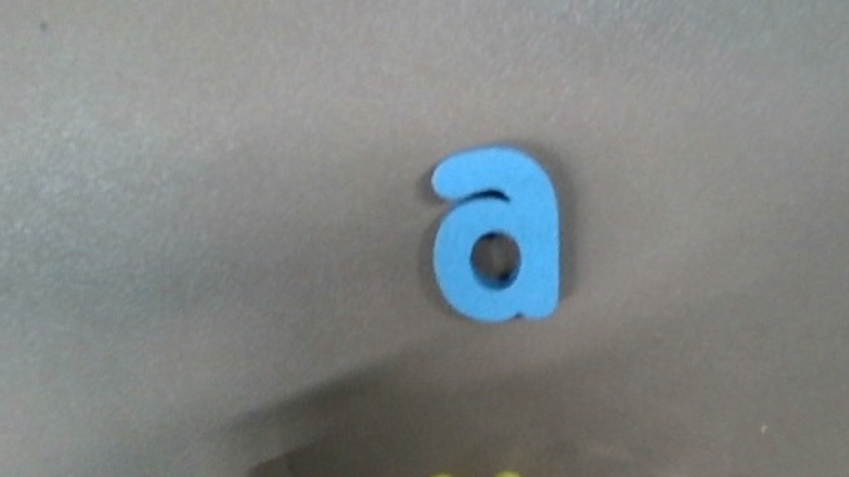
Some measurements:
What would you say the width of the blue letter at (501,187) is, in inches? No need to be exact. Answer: 1 inch
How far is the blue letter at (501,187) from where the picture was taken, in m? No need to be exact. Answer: 0.13 metres
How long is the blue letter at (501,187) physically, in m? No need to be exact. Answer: 0.03 metres
